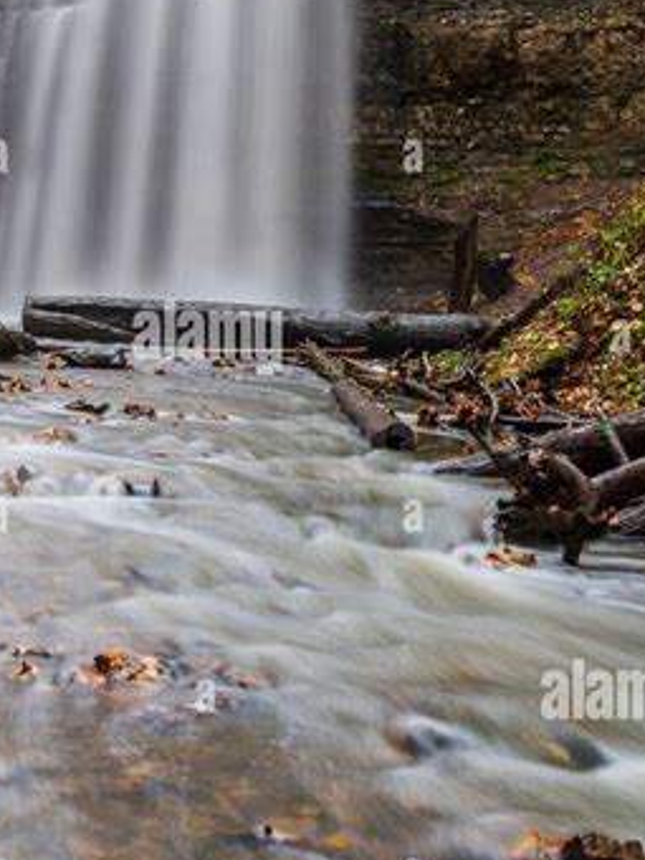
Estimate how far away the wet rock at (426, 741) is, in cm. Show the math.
Endpoints: (392, 747), (458, 731)
Real span ~ 20.9 cm
Apparent span = sqrt((458 - 392)**2 + (747 - 731)**2) = 68 px
Focal length ~ 1090 px
Depth = focal length * real span / apparent span = 1090 * 20.9 / 68 = 335.0 cm
